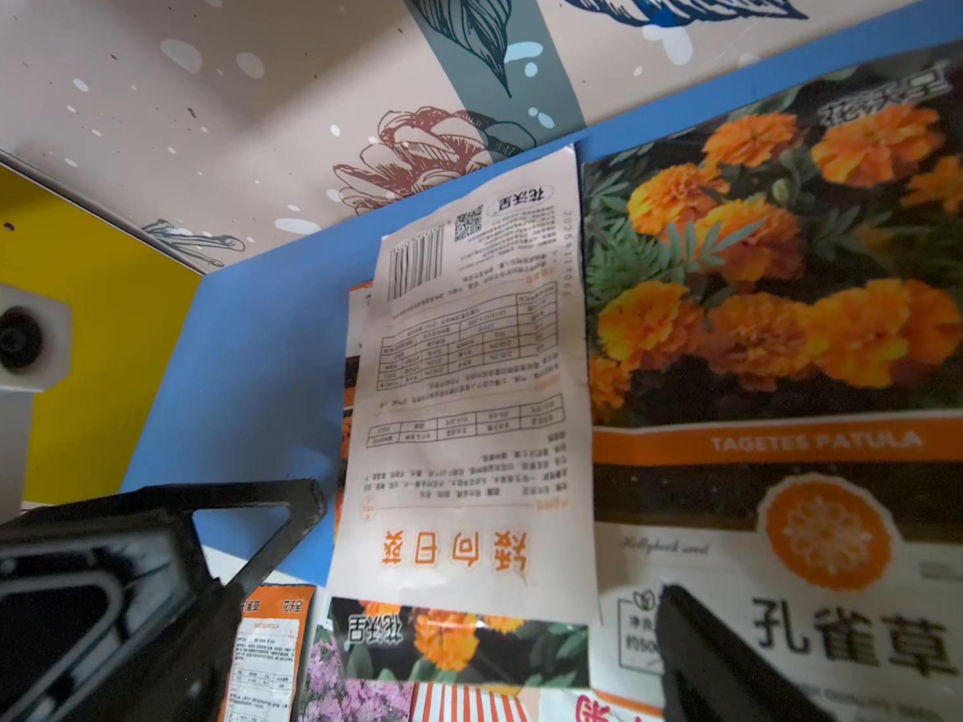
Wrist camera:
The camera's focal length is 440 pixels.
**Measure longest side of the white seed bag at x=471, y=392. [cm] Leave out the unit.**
17

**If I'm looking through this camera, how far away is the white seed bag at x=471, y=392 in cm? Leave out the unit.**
18

